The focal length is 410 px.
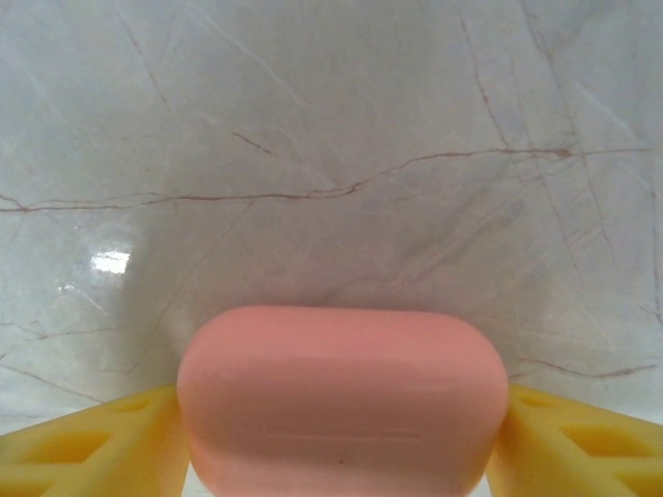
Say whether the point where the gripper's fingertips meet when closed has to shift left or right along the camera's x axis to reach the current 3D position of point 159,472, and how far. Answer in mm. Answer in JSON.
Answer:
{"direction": "left", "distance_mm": 33}

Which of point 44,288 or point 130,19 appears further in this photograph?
point 44,288

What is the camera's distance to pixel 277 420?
6.8cm

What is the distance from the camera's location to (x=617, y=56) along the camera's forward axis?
0.204 ft

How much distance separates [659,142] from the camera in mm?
68

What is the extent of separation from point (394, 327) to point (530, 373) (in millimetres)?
41

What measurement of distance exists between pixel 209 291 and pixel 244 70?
0.136 ft

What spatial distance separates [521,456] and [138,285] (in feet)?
0.257

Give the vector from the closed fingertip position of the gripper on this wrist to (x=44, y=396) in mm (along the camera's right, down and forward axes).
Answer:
(-67, -1, 0)

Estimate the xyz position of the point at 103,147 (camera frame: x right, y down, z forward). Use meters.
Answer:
(-0.038, -0.017, 0.069)

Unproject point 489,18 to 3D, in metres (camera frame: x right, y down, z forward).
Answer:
(0.024, -0.034, 0.060)

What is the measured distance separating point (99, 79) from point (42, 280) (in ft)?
0.137

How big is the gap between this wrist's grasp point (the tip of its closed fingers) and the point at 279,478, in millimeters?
23

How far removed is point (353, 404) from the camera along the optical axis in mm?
66

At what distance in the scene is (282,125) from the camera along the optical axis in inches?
2.63

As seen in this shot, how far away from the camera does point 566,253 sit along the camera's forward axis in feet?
0.251

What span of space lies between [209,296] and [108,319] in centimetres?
2.3

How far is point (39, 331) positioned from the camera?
8.5 cm

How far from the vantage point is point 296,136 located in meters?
0.068

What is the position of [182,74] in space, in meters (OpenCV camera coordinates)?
(-0.023, -0.028, 0.064)

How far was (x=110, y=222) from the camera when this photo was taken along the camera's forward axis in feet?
0.244
